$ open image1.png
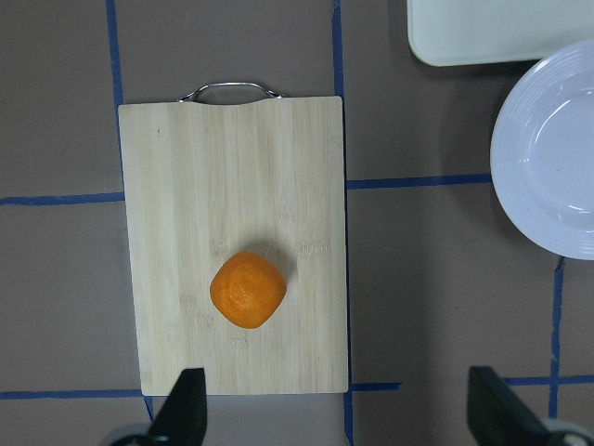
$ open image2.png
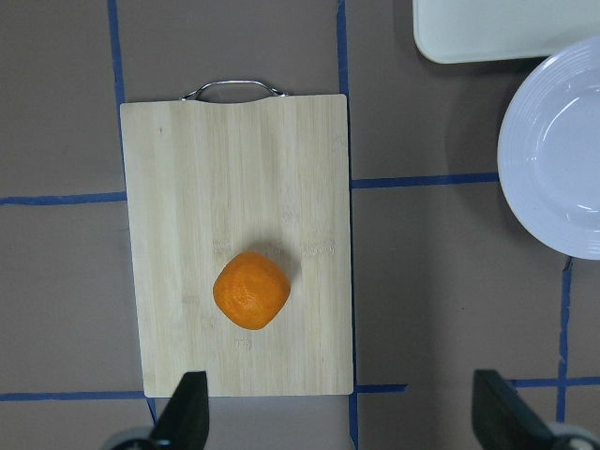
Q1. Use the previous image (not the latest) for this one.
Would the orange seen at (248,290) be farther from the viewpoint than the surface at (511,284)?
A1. No

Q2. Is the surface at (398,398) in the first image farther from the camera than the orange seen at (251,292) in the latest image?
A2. Yes

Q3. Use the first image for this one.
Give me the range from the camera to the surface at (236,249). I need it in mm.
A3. 469mm

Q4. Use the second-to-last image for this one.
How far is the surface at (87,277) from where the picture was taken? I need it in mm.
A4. 490mm

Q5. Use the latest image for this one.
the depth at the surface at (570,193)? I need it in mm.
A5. 461mm

